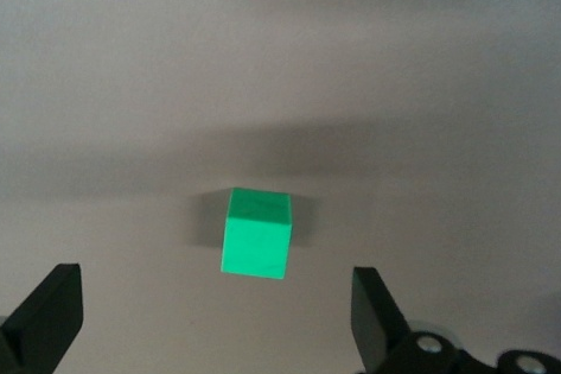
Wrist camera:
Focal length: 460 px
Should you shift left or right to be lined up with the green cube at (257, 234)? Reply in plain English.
In the photo, the green cube at (257, 234) is found to the right of the gripper.
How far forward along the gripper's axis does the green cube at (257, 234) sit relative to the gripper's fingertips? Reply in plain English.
Along the gripper's pointing direction, the green cube at (257, 234) lies ahead of the fingertips by 6.7 cm.
